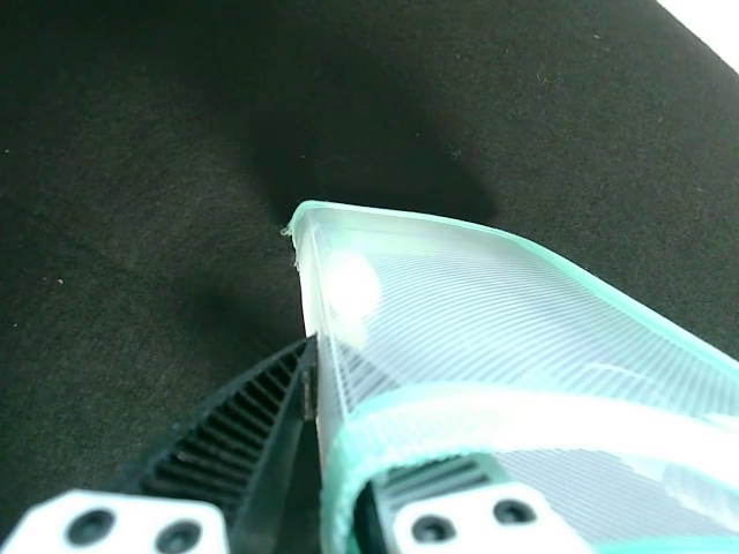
### Looking at this photo, what's the depth of the black desk cloth @ (140, 173)?
A. 9.8 cm
B. 47.1 cm
C. 103.2 cm
D. 21.5 cm
D.

### Point (176, 365) is how far from the camera?
A. 23.3 cm
B. 38.6 cm
C. 64.0 cm
D. 14.0 cm
A.

### From point (543, 99), how far is the black desk cloth @ (140, 173)?
A. 75.2 cm
B. 17.5 cm
C. 155.9 cm
D. 36.3 cm
B.

### camera to point (479, 97) distance pls
A. 10.9 cm
B. 7.5 cm
C. 22.8 cm
D. 15.8 cm
C.

### What is the distance between the camera and point (415, 157)?
A. 13.2 cm
B. 23.0 cm
B.

### Please determine how far apart point (423, 107) and point (479, 97) are.
2.6 cm

### What depth does the camera see point (673, 267) at?
A. 54.7 cm
B. 25.9 cm
C. 37.6 cm
D. 79.6 cm
B.

### how far away is point (543, 99) from the camera in this shot
A. 23.3 cm
B. 45.8 cm
A.

